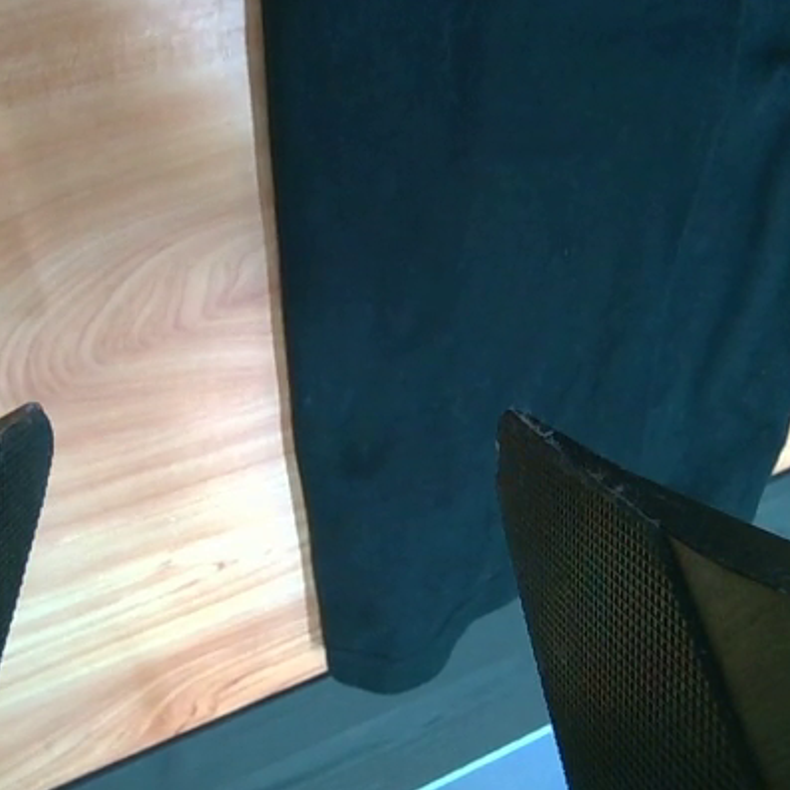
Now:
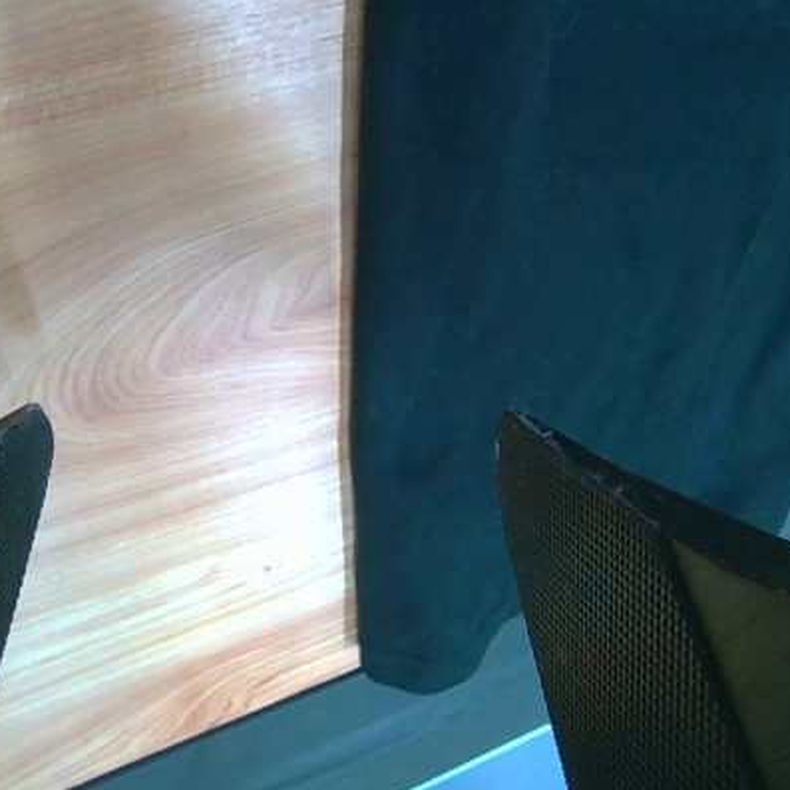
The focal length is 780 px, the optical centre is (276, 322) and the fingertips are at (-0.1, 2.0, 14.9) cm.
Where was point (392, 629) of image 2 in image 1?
[352, 628]
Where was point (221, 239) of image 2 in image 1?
[146, 228]
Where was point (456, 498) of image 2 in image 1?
[404, 491]
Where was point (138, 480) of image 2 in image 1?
[80, 472]
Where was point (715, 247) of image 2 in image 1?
[647, 235]
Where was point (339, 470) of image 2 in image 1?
[285, 464]
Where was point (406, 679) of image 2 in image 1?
[370, 679]
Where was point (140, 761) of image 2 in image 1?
[106, 767]
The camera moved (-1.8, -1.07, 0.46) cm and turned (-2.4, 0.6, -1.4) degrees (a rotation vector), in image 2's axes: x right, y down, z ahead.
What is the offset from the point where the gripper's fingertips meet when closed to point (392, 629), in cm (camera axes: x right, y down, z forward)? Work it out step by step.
Match in image 1: (352, 628)
Lens distortion: small
With the camera's turn undone = (352, 628) rotated by (2.4, -0.6, 1.4) degrees = (336, 592)
Shift in x = 336 - 392 = -56 px
Pixels from centre = 336 - 276 = 60 px
Depth = (focal length * move right - pixels from centre * move ahead) / shift = (780 * (-1.8) - 60 * 0.46) / (-56) = (-1404 - 27.6) / (-56) = -1431.6 / (-56) = 25.6 cm
Right of the camera = (x - centre x) * depth / focal length = (392 - 276) * 25.6 / 780 = 3.8 cm
Down from the camera = (y - centre y) * depth / focal length = (629 - 322) * 25.6 / 780 = 10.1 cm
From the fingertips = (right, down, depth) - fingertips = (3.8, 10.1, 25.6) - (-0.1, 2.0, 14.9) = (3.9, 8.1, 10.7) cm
Between the fingers? no
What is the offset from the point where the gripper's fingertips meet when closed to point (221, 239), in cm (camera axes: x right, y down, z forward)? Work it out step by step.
Match in image 1: (146, 228)
Lens distortion: small
With the camera's turn undone = (146, 228) rotated by (2.4, -0.6, 1.4) degrees = (140, 191)
Shift in x = 140 - 221 = -81 px
Pixels from centre = 140 - 276 = -136 px
Depth = (focal length * move right - pixels from centre * move ahead) / shift = (780 * (-1.8) - (-136) * 0.46) / (-81) = (-1404 - (-62.56)) / (-81) = -1341.44 / (-81) = 16.6 cm
Right of the camera = (x - centre x) * depth / focal length = (221 - 276) * 16.6 / 780 = -1.2 cm
Down from the camera = (y - centre y) * depth / focal length = (239 - 322) * 16.6 / 780 = -1.8 cm
From the fingertips = (right, down, depth) - fingertips = (-1.2, -1.8, 16.6) - (-0.1, 2.0, 14.9) = (-1.1, -3.8, 1.7) cm
Between the fingers? no
